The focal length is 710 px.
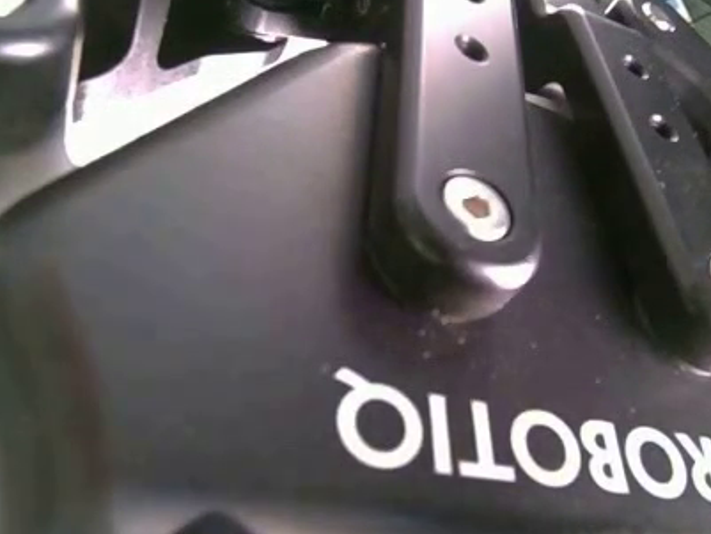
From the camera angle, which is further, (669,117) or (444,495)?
(669,117)

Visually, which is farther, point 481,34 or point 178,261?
point 481,34

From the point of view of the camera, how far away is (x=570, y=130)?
105 mm

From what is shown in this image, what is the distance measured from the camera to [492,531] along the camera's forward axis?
2.41 inches

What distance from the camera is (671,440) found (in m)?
0.07

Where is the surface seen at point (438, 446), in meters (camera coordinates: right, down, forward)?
(0.008, 0.017, 0.064)

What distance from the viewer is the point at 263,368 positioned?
0.06 m

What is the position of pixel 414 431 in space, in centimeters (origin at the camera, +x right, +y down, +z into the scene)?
(0.5, 1.5, 6.4)

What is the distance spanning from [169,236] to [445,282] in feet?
0.09

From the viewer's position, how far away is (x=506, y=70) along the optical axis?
3.70 inches

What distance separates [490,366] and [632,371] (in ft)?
0.06

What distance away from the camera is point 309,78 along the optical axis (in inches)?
3.53

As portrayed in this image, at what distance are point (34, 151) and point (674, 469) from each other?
0.263 ft

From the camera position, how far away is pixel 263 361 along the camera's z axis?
0.06 m

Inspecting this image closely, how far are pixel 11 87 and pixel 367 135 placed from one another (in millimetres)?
38

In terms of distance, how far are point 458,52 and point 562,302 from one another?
3.6cm

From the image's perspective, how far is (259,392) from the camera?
62 mm

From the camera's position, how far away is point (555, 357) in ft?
0.25

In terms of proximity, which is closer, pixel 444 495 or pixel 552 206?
pixel 444 495

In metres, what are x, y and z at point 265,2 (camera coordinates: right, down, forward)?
(-0.015, -0.046, 0.126)

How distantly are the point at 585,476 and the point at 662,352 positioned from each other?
22 millimetres
